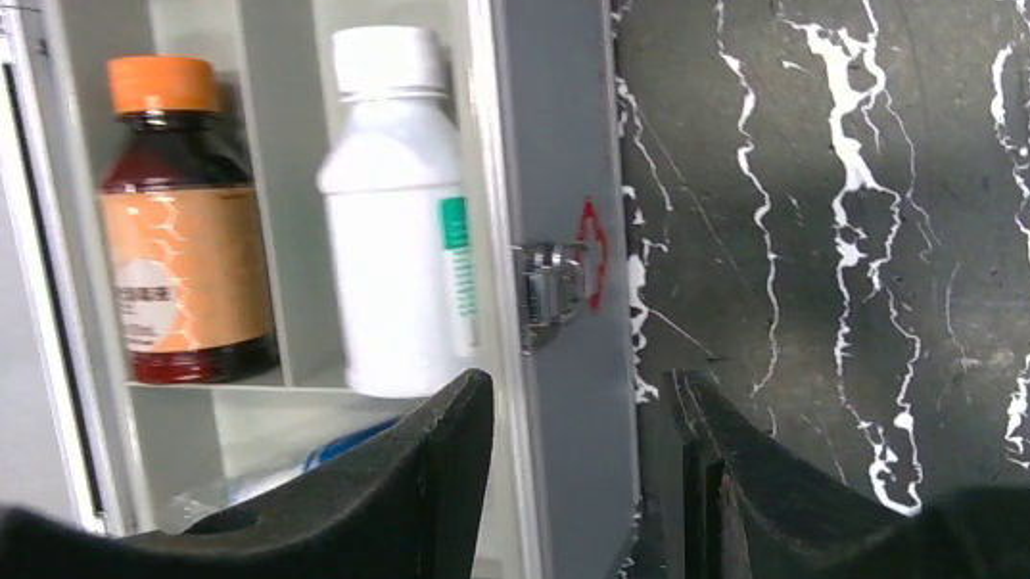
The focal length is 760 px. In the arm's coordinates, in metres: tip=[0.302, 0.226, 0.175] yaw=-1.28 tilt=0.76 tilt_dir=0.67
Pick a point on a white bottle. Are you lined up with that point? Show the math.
White bottle: pixel (390, 181)
Where the gripper would land if lowered vertically: (717, 269)
Offset right in the picture ≈ -0.065 m
Offset up in the picture ≈ 0.037 m
Picture right, in the arm's axes = (cos(yaw), sin(yaw)) = (cos(-1.28), sin(-1.28)) = (0.287, -0.958)
Picture up, in the arm's axes = (-sin(yaw), cos(yaw)) = (0.958, 0.287)
Move = offset right × picture right + offset up × picture up = -0.065 × (0.287, -0.958) + 0.037 × (0.958, 0.287) = (0.017, 0.073) m
Target = tip + move = (0.302, 0.226) + (0.017, 0.073) = (0.319, 0.299) m
Distance to move = √(0.017² + 0.073²) = 0.075 m
Lined up (within 0.02 m)? 0.075 ≥ 0.02, so no
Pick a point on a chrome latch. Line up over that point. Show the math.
Chrome latch: pixel (557, 282)
Where the gripper would land if lowered vertically: (717, 269)
Offset right in the picture ≈ -0.026 m
Offset up in the picture ≈ 0.010 m
Picture right, in the arm's axes = (cos(yaw), sin(yaw)) = (cos(-1.28), sin(-1.28)) = (0.287, -0.958)
Picture up, in the arm's axes = (-sin(yaw), cos(yaw)) = (0.958, 0.287)
Move = offset right × picture right + offset up × picture up = -0.026 × (0.287, -0.958) + 0.010 × (0.958, 0.287) = (0.002, 0.028) m
Target = tip + move = (0.302, 0.226) + (0.002, 0.028) = (0.304, 0.254) m
Distance to move = √(0.002² + 0.028²) = 0.028 m
Lined up before the move (within 0.02 m)? 0.028 ≥ 0.02, so no
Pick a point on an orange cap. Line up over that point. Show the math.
Orange cap: pixel (146, 81)
Where the gripper would land if lowered vertically: (717, 269)
Offset right in the picture ≈ -0.151 m
Offset up in the picture ≈ 0.065 m
Picture right, in the arm's axes = (cos(yaw), sin(yaw)) = (cos(-1.28), sin(-1.28)) = (0.287, -0.958)
Picture up, in the arm's axes = (-sin(yaw), cos(yaw)) = (0.958, 0.287)
Move = offset right × picture right + offset up × picture up = -0.151 × (0.287, -0.958) + 0.065 × (0.958, 0.287) = (0.019, 0.163) m
Target = tip + move = (0.302, 0.226) + (0.019, 0.163) = (0.321, 0.389) m
Distance to move = √(0.019² + 0.163²) = 0.164 m
Lined up before the move (within 0.02 m)? 0.164 ≥ 0.02, so no
